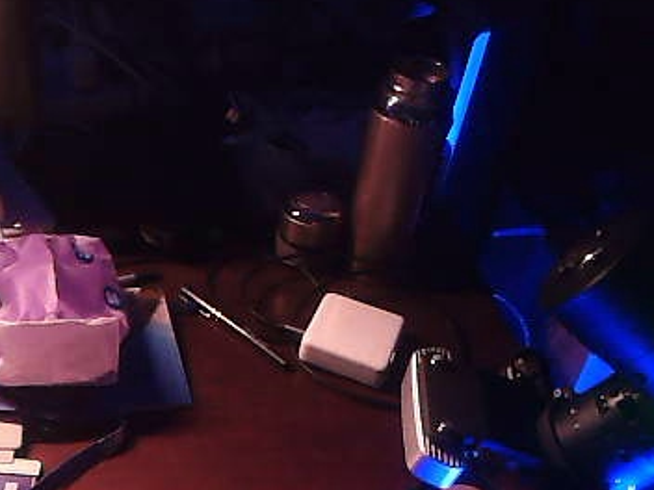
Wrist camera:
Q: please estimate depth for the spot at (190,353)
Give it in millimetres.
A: 741 millimetres.
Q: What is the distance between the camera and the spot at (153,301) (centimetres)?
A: 77.3 centimetres.
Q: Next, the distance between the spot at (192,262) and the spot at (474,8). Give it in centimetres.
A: 48.5 centimetres.
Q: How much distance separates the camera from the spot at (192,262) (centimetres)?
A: 85.2 centimetres.
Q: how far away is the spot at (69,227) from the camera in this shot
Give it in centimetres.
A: 84.1 centimetres.
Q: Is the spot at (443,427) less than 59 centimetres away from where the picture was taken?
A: Yes.
